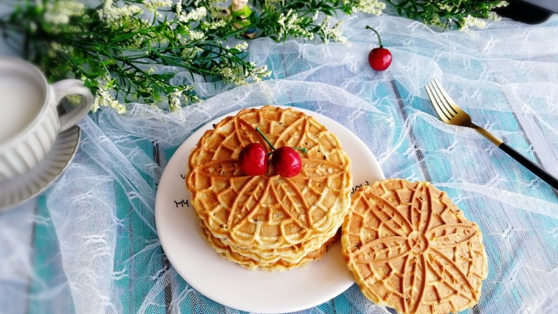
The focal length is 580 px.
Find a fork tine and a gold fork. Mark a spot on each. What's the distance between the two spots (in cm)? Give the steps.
Fork tine: pixel (441, 100), depth ≈ 51.5 cm
Gold fork: pixel (464, 120), depth ≈ 50.6 cm
Difference in the image plane ≈ 2.5 cm
Depth difference = 51.5 - 50.6 = 0.9 cm
Straight-line distance = √(difference in the image plane² + depth difference²) = √(2.5² + 0.9²) = 2.7 cm
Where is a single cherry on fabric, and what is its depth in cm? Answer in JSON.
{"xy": [379, 55], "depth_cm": 52.9}
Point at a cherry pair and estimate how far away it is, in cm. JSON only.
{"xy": [278, 159], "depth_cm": 38.9}
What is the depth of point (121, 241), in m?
0.43
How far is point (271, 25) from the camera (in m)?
0.50
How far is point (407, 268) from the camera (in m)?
0.40
